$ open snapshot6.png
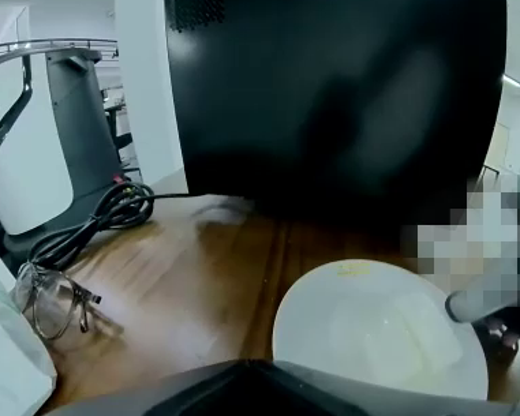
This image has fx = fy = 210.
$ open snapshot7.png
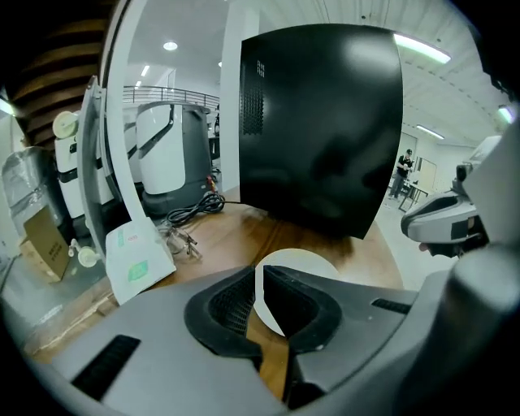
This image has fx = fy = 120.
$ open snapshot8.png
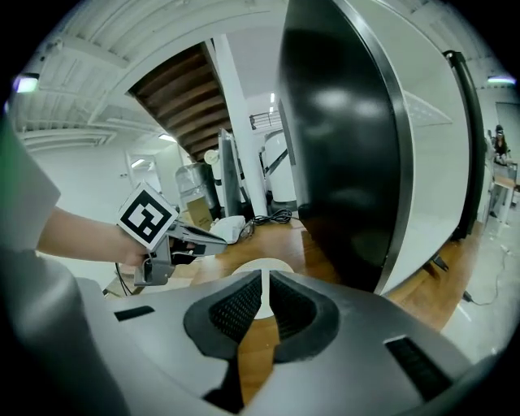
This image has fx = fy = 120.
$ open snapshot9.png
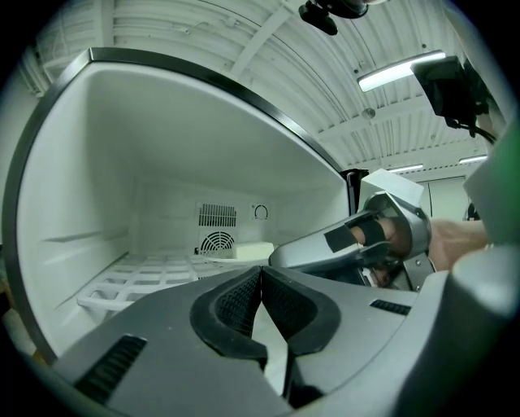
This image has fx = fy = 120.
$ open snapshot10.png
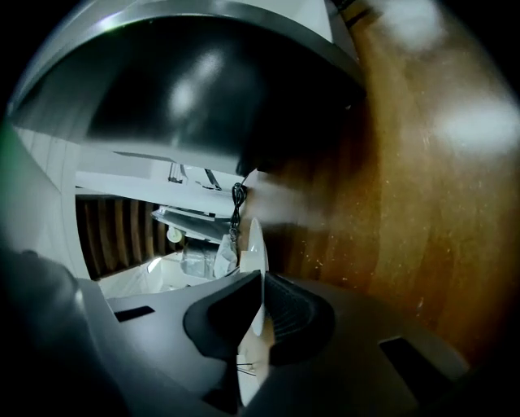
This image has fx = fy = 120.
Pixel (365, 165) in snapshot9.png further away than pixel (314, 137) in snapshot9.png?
Yes
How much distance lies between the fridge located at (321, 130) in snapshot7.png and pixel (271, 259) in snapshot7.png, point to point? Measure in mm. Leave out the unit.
278
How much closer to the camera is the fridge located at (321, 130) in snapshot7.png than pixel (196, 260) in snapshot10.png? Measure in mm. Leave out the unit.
2088
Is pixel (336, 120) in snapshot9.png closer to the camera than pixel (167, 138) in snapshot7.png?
No
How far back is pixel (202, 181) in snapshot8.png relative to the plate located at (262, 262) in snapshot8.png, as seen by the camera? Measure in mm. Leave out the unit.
2206
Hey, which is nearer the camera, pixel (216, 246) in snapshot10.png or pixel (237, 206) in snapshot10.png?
pixel (237, 206) in snapshot10.png
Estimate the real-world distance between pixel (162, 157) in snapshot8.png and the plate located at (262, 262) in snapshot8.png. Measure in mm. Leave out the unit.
5512
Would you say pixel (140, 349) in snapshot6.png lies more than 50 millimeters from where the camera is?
Yes
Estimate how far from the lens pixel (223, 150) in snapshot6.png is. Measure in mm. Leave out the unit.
269
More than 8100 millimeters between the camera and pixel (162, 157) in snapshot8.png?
No
